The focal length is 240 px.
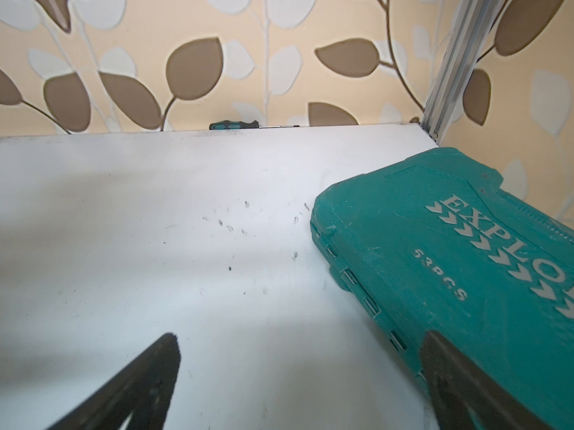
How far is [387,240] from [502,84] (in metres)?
0.317

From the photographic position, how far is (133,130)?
44.0 cm

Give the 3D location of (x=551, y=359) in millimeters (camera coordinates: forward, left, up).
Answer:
(123, -139, -71)

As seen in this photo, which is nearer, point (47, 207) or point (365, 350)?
point (365, 350)

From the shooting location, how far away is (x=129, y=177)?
33.5cm

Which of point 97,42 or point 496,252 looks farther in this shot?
point 97,42

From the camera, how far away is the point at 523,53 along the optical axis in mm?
285

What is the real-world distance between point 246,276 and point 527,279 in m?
0.208

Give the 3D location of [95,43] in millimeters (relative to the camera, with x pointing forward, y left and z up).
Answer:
(359, 280, 235)

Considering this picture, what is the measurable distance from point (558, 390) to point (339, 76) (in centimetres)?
44.4

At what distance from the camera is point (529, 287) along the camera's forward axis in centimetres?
15.0

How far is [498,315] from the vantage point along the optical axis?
13.9cm

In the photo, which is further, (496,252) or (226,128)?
(226,128)

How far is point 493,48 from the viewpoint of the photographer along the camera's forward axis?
32.5cm

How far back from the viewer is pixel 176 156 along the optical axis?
37.4 centimetres

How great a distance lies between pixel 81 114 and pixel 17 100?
8.3 cm

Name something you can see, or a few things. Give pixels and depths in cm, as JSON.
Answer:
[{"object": "teal case", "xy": [468, 260], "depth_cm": 16.5}]

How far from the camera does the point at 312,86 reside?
0.435 metres
